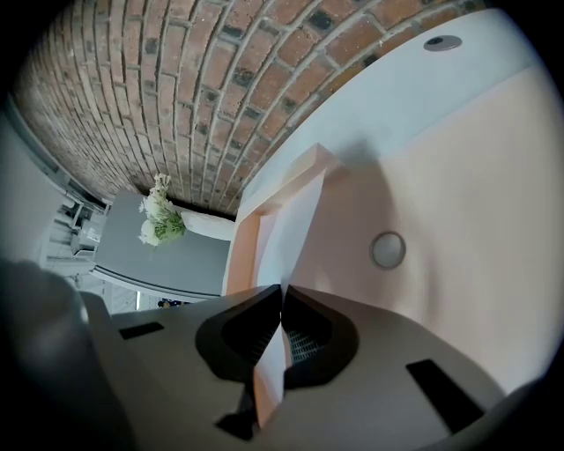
depth of the spot at (307, 182)
=> Roughly 130 mm.
I'm trying to figure out if the spot at (248, 271) or the round snap at (388, 249) is closer to the camera. Which?
=> Should be the round snap at (388, 249).
From where the camera sits, does the spot at (217, 183) lie nearer than the spot at (389, 210)?
=> no
The spot at (352, 114) or the spot at (349, 198): which one is nearer the camera?
=> Pretty sure it's the spot at (349, 198).
The spot at (335, 149) — depth?
=> Close to 163 mm.
